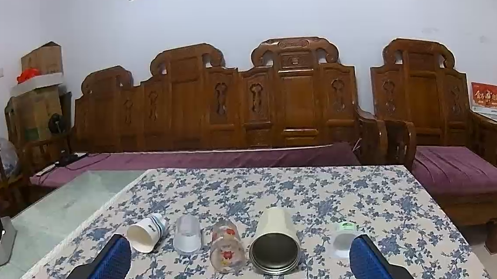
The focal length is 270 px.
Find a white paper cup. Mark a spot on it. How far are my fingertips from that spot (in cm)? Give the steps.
Where the fingertips would meet: pixel (241, 237), depth ≈ 12.9 cm
White paper cup: pixel (143, 236), depth ≈ 54.2 cm
Forward = object depth - fingertip depth = 54.2 - 12.9 = 41.3 cm
Right of the fingertips ≈ -20.9 cm
Down from the fingertips ≈ 12.1 cm
Straight-line distance = √(forward² + right² + down²) = √(41.3² + (-20.9)² + 12.1²) = 47.8 cm
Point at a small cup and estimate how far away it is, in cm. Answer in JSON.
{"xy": [186, 238], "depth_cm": 54.1}
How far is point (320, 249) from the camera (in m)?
0.513
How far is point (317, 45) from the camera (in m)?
1.443
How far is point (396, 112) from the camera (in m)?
1.398
